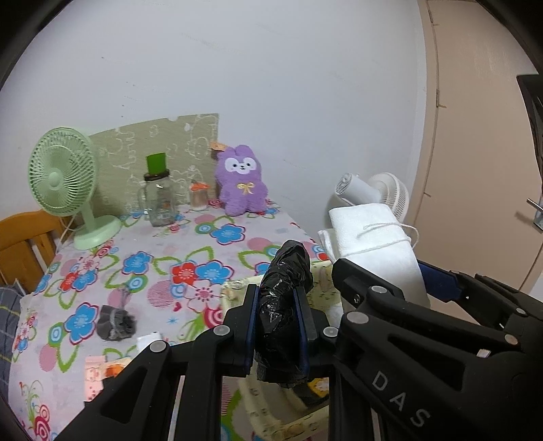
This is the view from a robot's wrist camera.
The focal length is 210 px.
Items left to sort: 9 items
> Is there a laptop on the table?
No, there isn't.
> Camera-to-point at pixel (115, 322) range (inches)? Number only.
8.0
> What's the depth to the pale yellow fabric bin at pixel (238, 288) (inches)? Number only.
8.1
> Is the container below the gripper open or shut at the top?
It is open at the top.
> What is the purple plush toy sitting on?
The table with the floral cloth.
> how about the crumpled black plastic bag at pixel (286, 305), is it farther than 6.9 in from the camera
no
> Please report the distance between the lens and point (376, 356). (Unit: inches) Number only.
1.7
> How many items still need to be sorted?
There are 9 items left to sort.
